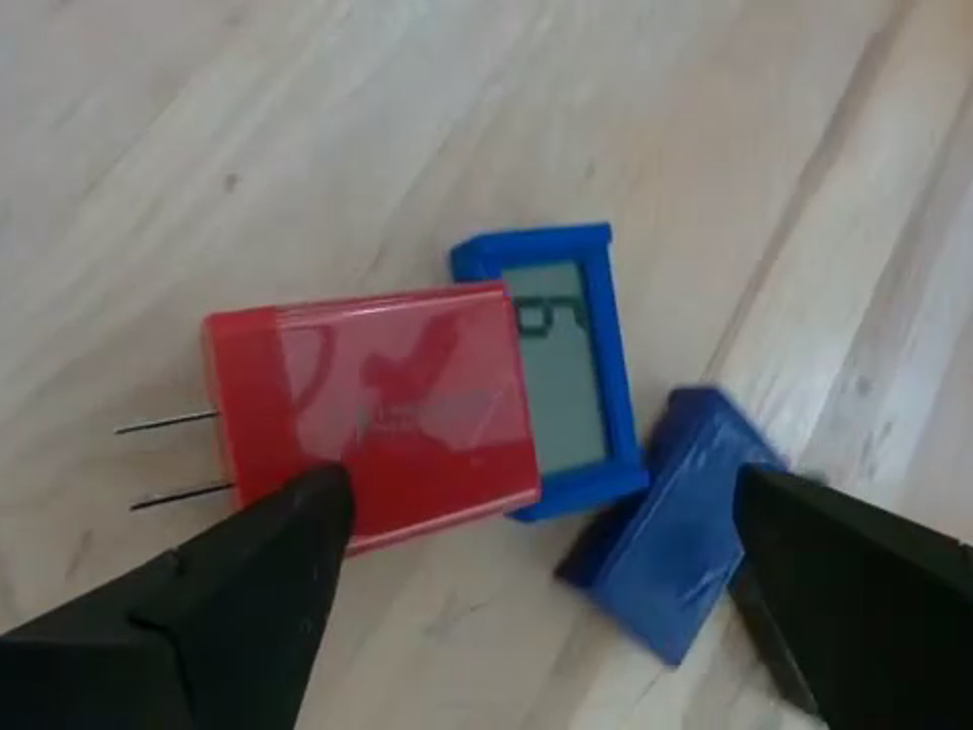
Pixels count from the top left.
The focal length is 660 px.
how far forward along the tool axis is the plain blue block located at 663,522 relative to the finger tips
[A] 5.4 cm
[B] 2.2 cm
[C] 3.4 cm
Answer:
C
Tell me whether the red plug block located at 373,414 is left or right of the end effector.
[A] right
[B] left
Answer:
B
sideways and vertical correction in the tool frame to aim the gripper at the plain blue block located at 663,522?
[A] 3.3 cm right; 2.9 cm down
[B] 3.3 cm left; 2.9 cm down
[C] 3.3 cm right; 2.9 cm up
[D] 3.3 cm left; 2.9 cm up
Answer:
A
